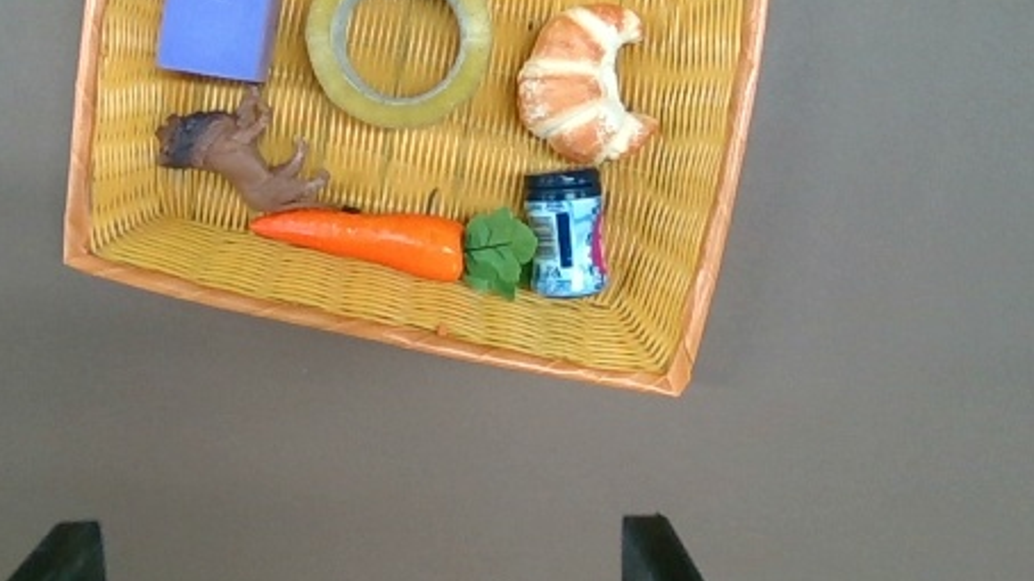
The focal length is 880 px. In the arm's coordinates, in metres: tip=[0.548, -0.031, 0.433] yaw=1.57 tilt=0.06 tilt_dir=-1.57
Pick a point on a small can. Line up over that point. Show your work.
Small can: pixel (568, 231)
Going straight down, the gripper lands at: (441, 231)
Error right in the image ≈ 0.078 m
Error up in the image ≈ 0.001 m
Image right, in the arm's axes = (cos(yaw), sin(yaw)) = (cos(1.57), sin(1.57)) = (0.001, 1.000)
Image up, in the arm's axes = (-sin(yaw), cos(yaw)) = (-1.000, 0.001)
Move = error right · image right + error up · image up = 0.078 · (0.001, 1.000) + 0.001 · (-1.000, 0.001) = (-0.001, 0.078) m
New position = tip + move = (0.548, -0.031) + (-0.001, 0.078) = (0.547, 0.047) m
Distance to move = √((-0.001)² + 0.078²) = 0.078 m
Lined up before the move (within 0.02 m)? 0.078 ≥ 0.02, so no
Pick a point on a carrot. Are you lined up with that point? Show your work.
Carrot: pixel (370, 240)
Going straight down, the gripper lands at: (441, 231)
Error right in the image ≈ -0.046 m
Error up in the image ≈ -0.006 m
Image right, in the arm's axes = (cos(yaw), sin(yaw)) = (cos(1.57), sin(1.57)) = (0.001, 1.000)
Image up, in the arm's axes = (-sin(yaw), cos(yaw)) = (-1.000, 0.001)
Move = error right · image right + error up · image up = -0.046 · (0.001, 1.000) + (-0.006) · (-1.000, 0.001) = (0.006, -0.046) m
New position = tip + move = (0.548, -0.031) + (0.006, -0.046) = (0.554, -0.077) m
Distance to move = √(0.006² + (-0.046)²) = 0.046 m
Lined up (within 0.02 m)? 0.046 ≥ 0.02, so no
